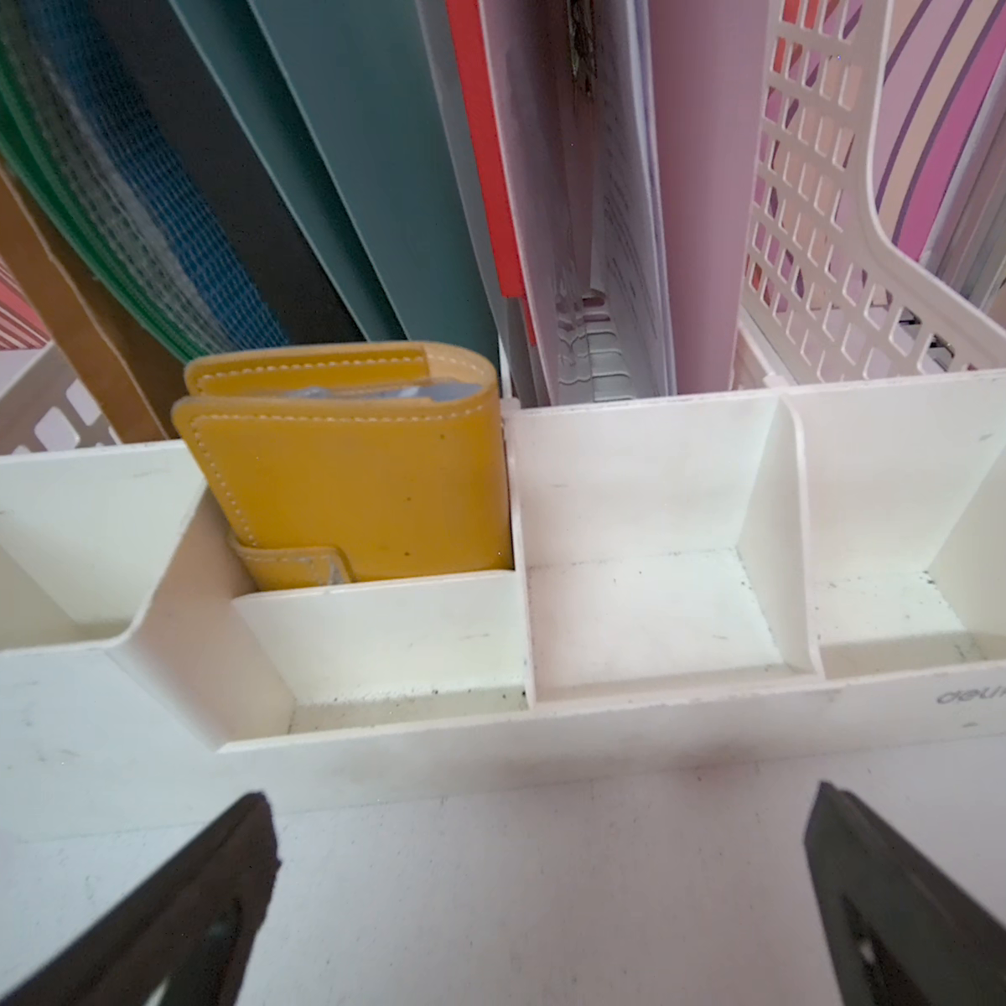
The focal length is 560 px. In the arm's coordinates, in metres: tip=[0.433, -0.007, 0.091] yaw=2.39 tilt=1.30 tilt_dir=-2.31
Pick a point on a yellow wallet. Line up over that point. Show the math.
Yellow wallet: at (357, 487)
Going straight down, the gripper lands at: (562, 950)
Error right in the picture ≈ -0.052 m
Error up in the picture ≈ 0.072 m
Picture right, in the arm's axes = (cos(yaw), sin(yaw)) = (cos(2.39), sin(2.39)) = (-0.731, 0.683)
Picture up, in the arm's axes = (-sin(yaw), cos(yaw)) = (-0.683, -0.731)
Move = error right × picture right + error up × picture up = -0.052 × (-0.731, 0.683) + 0.072 × (-0.683, -0.731) = (-0.011, -0.088) m
Target = tip + move = (0.433, -0.007) + (-0.011, -0.088) = (0.422, -0.095) m
Length of the move = √((-0.011)² + (-0.088)²) = 0.089 m
Lined up already (within 0.02 m)? 0.089 ≥ 0.02, so no
